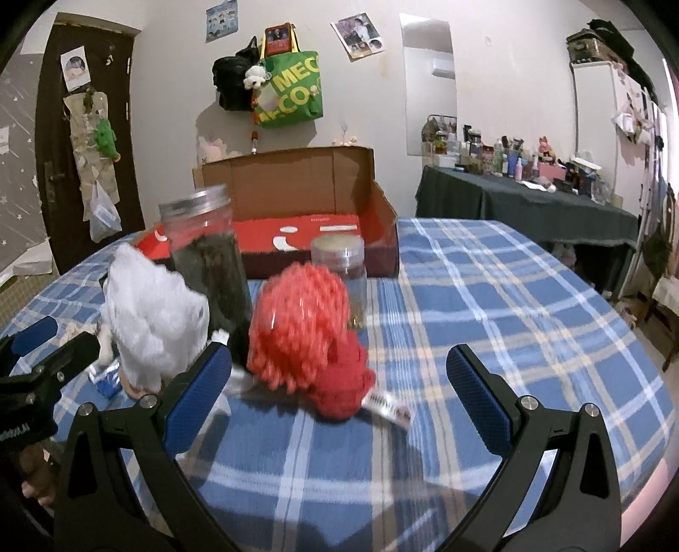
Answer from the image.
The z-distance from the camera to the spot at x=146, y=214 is 144.9 cm.
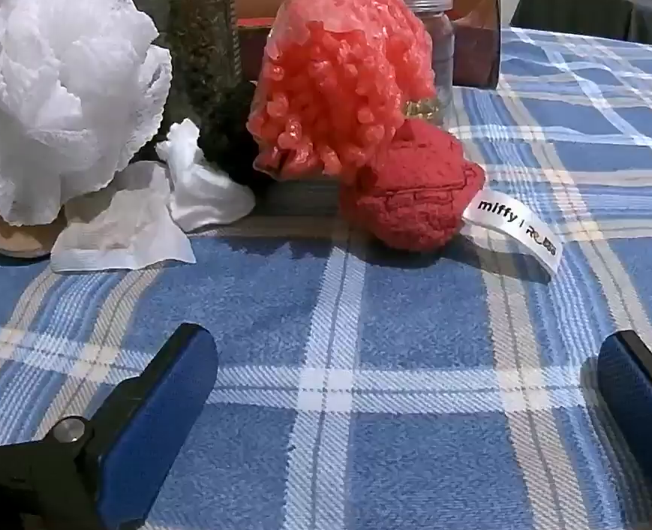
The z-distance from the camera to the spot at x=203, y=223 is 15.9 cm.
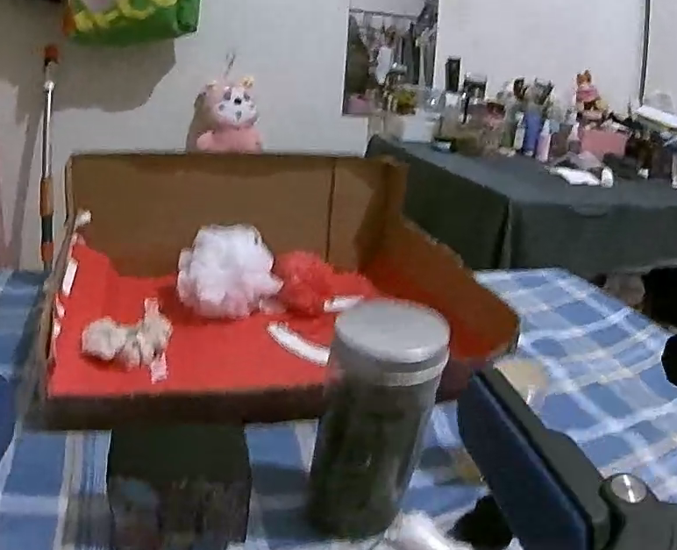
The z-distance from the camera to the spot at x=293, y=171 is 56.8 cm.
